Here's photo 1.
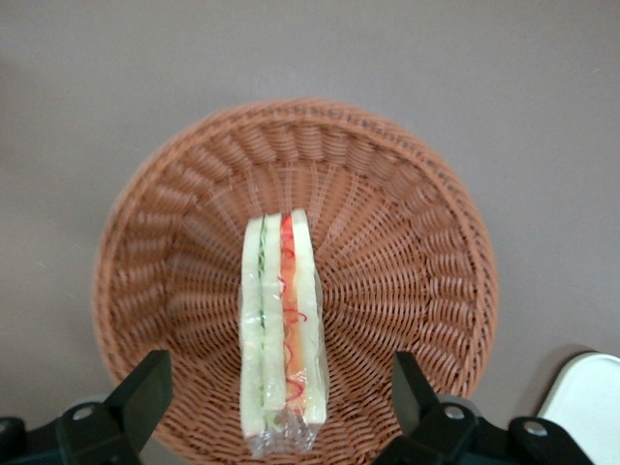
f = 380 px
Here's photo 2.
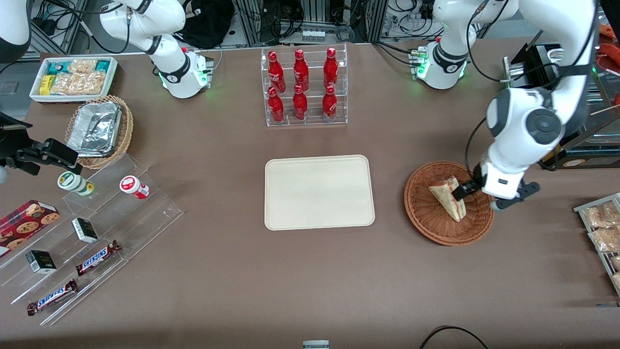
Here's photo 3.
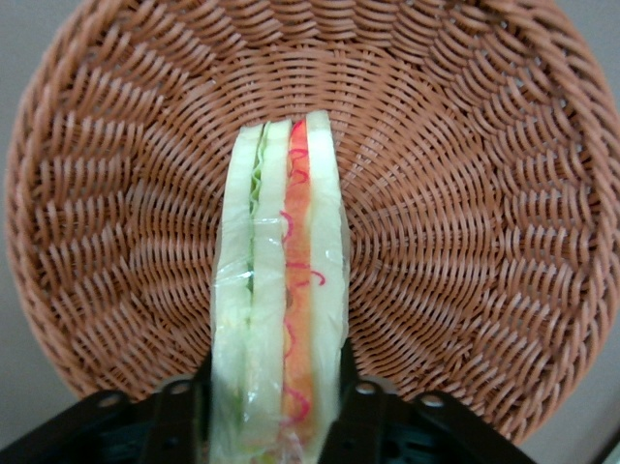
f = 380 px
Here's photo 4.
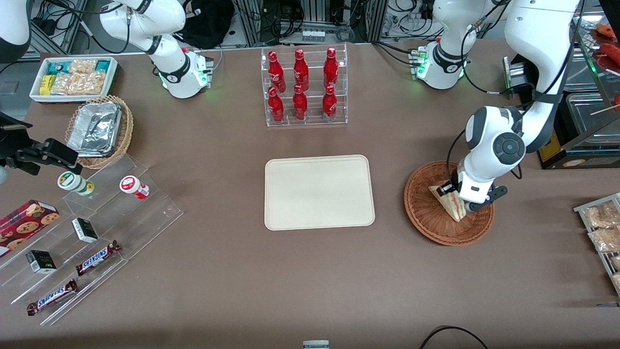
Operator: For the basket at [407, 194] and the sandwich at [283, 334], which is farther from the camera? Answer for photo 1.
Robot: the basket
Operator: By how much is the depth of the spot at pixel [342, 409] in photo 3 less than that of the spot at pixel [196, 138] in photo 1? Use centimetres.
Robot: 15.0cm
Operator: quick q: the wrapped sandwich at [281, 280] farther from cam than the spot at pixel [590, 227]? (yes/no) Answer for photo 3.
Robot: no
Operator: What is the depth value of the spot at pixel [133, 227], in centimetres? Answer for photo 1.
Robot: 27.0cm
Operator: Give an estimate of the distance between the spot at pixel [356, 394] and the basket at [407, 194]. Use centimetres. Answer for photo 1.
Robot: 17.5cm
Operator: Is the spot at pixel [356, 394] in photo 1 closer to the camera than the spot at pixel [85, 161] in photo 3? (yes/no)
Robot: no
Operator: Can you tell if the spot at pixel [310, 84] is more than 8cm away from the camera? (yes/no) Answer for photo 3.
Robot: yes
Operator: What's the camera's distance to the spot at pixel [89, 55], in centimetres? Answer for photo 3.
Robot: 16.4cm
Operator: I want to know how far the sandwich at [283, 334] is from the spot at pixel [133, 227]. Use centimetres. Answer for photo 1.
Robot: 13.7cm
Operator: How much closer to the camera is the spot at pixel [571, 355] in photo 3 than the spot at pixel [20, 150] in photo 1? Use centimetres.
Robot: 13.2cm
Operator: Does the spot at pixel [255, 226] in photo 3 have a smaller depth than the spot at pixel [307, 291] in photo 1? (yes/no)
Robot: yes
